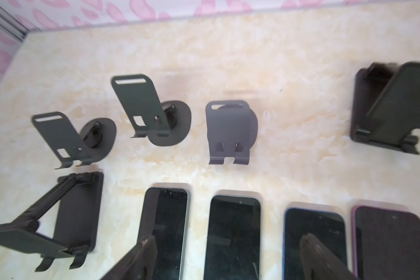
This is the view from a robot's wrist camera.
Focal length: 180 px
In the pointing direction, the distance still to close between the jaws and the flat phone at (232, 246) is 8.8 cm.
